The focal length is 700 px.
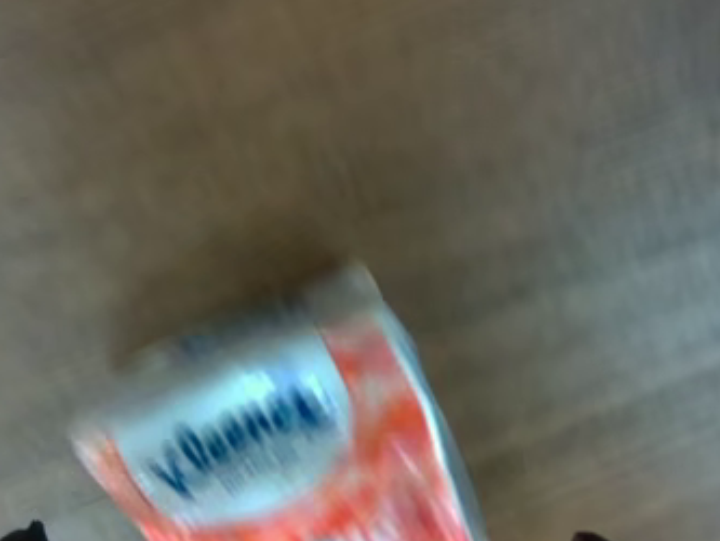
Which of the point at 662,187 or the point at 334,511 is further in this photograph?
the point at 662,187

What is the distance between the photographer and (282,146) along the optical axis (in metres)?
0.121

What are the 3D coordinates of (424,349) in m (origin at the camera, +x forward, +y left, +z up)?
(0.138, -0.012, -0.015)

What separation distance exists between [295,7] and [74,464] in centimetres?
9.4

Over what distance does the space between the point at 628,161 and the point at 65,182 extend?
100 mm

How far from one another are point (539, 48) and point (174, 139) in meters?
0.064

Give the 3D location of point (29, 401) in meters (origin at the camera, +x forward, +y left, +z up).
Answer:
(0.127, 0.063, -0.025)

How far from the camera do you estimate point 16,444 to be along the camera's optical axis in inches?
5.07

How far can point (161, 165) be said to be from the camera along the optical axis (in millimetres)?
118

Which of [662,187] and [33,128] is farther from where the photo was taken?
[662,187]

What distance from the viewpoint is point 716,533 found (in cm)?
16.6

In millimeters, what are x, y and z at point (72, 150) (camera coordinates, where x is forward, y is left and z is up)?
(115, 48, 20)

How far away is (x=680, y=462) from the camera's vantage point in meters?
0.157

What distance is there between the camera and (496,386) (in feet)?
0.470

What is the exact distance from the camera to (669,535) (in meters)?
0.164

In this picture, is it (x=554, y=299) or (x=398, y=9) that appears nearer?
(x=398, y=9)

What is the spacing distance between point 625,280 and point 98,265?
0.328 feet

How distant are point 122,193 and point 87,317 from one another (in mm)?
24

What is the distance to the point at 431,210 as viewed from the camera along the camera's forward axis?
0.424 ft

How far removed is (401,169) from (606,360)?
0.059 metres

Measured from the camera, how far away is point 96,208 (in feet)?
0.388
